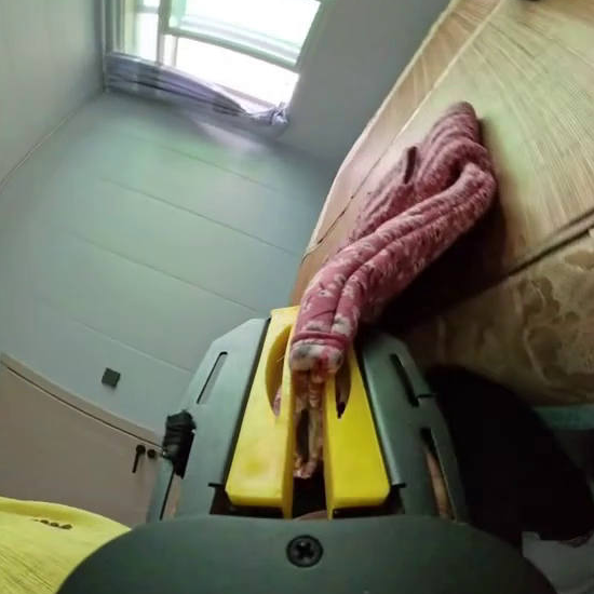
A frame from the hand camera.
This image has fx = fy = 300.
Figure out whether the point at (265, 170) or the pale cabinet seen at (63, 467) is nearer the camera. the pale cabinet seen at (63, 467)
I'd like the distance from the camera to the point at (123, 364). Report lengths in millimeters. ~1606 millimeters
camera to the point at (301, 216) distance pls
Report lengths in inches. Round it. ~92 inches
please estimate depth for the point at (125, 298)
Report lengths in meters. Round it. ~1.73 meters
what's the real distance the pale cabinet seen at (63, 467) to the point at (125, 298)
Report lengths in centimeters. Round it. ~111 centimeters
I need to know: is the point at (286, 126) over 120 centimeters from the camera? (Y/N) Y
